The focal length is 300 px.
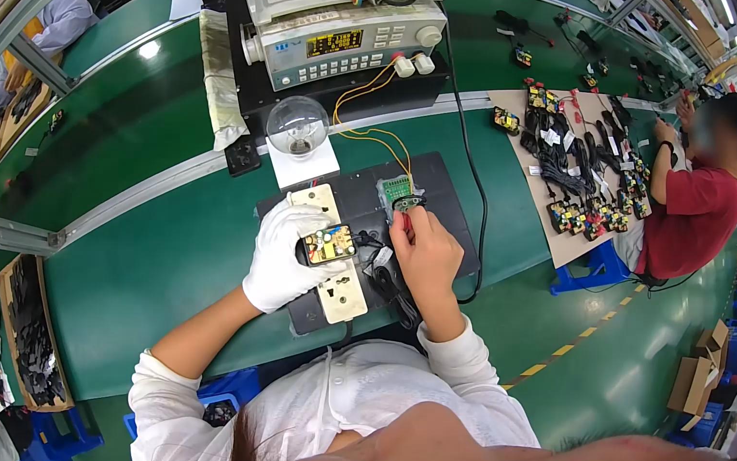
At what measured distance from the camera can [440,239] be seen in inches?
13.26

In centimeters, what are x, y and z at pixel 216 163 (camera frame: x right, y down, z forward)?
(-23.6, -11.0, 41.4)

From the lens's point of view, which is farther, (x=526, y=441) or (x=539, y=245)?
(x=539, y=245)

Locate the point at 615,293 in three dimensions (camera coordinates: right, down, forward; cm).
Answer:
(163.8, 36.1, 141.6)

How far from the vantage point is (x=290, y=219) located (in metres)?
0.318

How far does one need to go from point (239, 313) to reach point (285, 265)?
9.3cm

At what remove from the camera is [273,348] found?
38.1 centimetres

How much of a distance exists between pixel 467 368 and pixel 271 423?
0.957 ft

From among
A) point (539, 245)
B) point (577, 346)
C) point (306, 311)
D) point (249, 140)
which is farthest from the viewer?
point (577, 346)

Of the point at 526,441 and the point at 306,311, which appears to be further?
the point at 306,311

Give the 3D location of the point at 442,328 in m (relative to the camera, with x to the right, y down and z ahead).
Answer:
(0.100, 0.129, 0.373)

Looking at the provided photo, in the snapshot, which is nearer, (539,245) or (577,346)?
(539,245)

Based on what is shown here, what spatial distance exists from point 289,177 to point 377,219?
135 millimetres

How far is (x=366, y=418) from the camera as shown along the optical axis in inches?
9.34

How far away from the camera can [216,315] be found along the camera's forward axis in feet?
1.054

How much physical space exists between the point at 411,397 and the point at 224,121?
1.430 ft

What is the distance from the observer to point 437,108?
0.475m

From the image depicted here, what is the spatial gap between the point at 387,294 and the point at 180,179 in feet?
1.190

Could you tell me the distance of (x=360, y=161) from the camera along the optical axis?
1.349 ft

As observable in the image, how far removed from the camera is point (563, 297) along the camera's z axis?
1.362 m

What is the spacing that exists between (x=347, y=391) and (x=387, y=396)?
0.134 feet

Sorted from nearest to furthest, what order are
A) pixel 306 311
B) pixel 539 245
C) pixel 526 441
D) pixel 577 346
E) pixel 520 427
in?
1. pixel 526 441
2. pixel 520 427
3. pixel 306 311
4. pixel 539 245
5. pixel 577 346

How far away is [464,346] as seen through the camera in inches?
15.04
